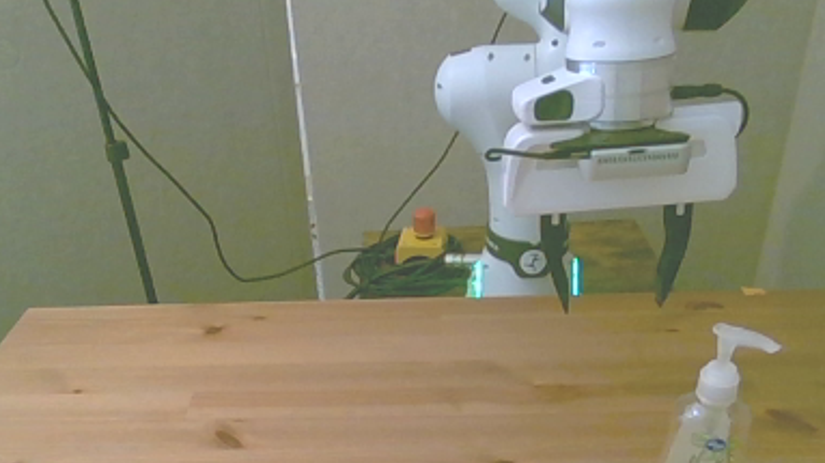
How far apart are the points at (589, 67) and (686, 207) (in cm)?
15.5
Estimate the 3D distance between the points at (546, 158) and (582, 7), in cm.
11.8
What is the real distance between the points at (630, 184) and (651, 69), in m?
0.098
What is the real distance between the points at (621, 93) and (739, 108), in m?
0.117
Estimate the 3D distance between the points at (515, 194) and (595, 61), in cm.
12.2
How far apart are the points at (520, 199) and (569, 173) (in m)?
0.046
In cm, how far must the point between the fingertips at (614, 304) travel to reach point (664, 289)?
4.6
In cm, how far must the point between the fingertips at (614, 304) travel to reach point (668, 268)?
5.8
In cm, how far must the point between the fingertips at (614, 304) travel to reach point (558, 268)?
7.0
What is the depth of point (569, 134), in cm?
68.5
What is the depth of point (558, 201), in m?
0.720
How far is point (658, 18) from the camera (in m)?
0.638
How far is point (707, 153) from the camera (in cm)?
70.3
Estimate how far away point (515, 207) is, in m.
0.722
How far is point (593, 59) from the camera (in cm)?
65.4
